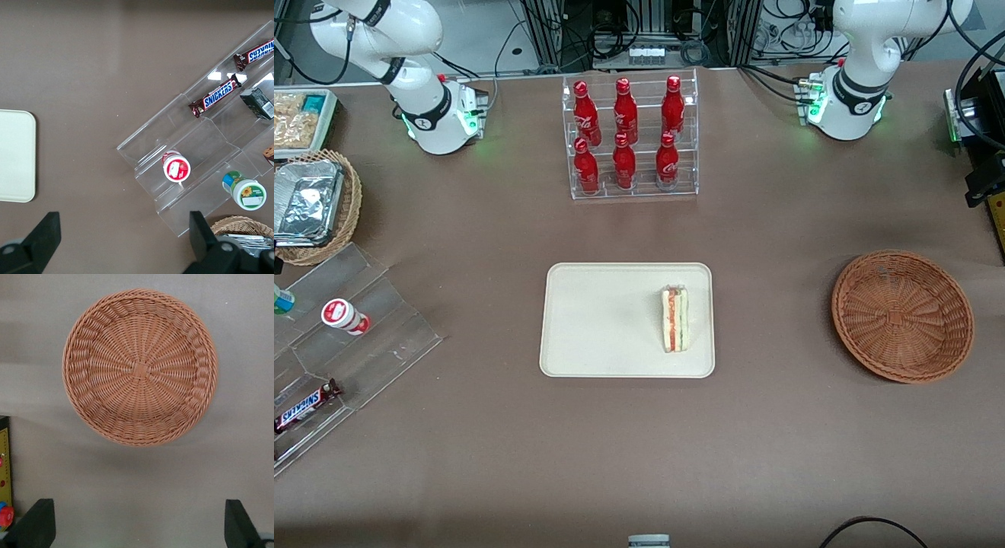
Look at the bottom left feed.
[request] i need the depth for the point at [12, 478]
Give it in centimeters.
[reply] In camera coordinates, the point at [12, 478] has a depth of 69.0 centimeters.
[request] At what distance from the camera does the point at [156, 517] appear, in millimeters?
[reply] The point at [156, 517] has a depth from the camera of 672 millimeters.
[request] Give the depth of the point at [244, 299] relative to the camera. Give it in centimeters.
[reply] The point at [244, 299] sits 54.5 centimeters from the camera.
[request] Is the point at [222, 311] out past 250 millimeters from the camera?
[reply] Yep
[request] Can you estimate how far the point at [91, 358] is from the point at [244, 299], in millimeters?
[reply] Between the point at [244, 299] and the point at [91, 358], the distance is 324 millimeters.
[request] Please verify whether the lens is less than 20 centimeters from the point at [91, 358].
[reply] Nope
